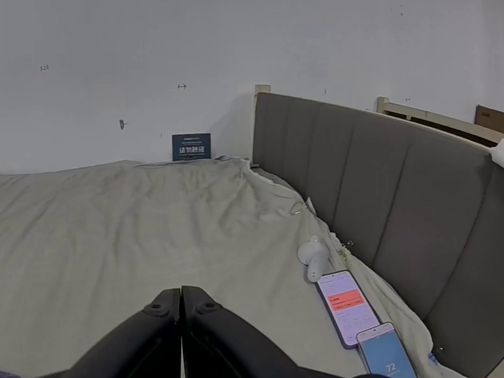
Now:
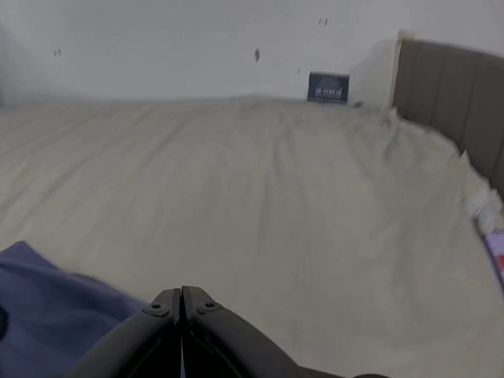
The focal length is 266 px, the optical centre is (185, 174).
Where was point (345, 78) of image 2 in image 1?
[207, 136]
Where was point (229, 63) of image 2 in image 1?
[97, 133]
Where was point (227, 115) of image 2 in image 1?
[89, 190]
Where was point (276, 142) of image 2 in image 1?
[123, 217]
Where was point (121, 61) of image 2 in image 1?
[1, 136]
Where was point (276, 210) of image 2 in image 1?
[107, 286]
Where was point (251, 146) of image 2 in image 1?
[101, 224]
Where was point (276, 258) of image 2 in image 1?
[100, 329]
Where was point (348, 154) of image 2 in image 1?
[187, 220]
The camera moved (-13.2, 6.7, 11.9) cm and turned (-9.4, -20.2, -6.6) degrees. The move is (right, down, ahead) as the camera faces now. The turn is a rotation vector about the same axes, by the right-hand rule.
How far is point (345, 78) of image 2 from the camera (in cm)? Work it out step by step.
In image 1: (207, 136)
Lens distortion: too large to triangulate
Estimated depth ≈ 93.1 cm
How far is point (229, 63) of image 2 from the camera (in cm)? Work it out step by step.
In image 1: (97, 133)
Lens distortion: too large to triangulate
Estimated depth ≈ 103.3 cm
